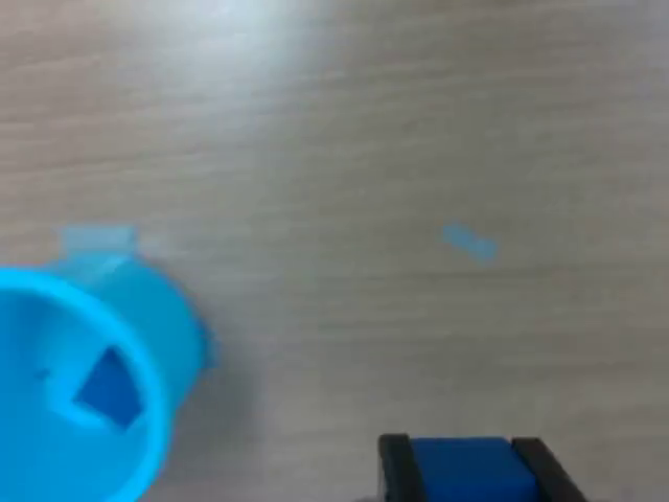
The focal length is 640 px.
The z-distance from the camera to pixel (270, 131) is two hundred sixty-four millimetres.
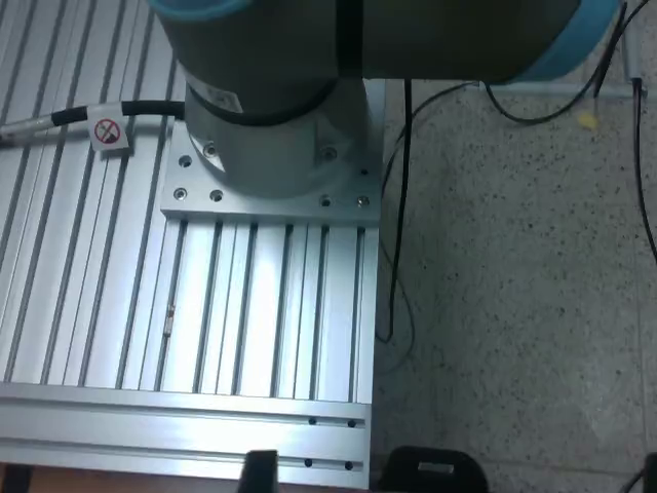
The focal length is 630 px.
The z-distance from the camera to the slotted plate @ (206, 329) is four hundred ninety-eight millimetres.
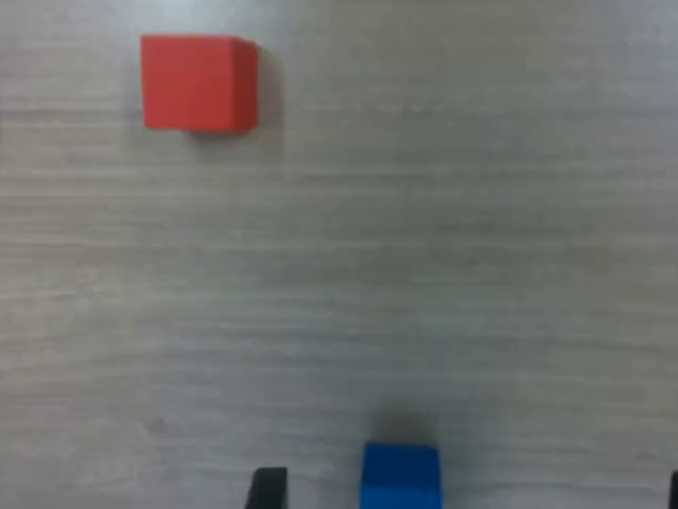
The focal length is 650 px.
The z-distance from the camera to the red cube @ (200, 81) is one hundred seventy-five millimetres.
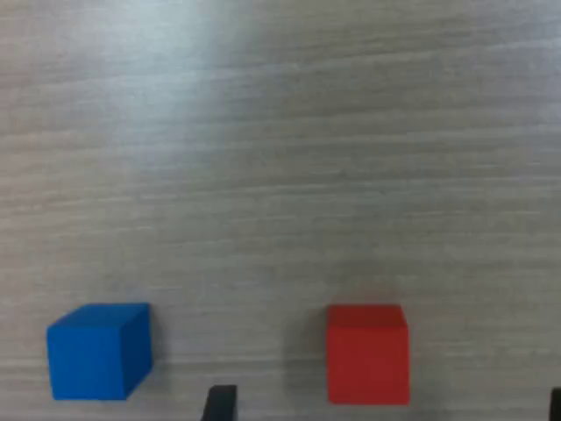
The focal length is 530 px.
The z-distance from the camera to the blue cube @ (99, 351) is one hundred seventy-four millimetres.
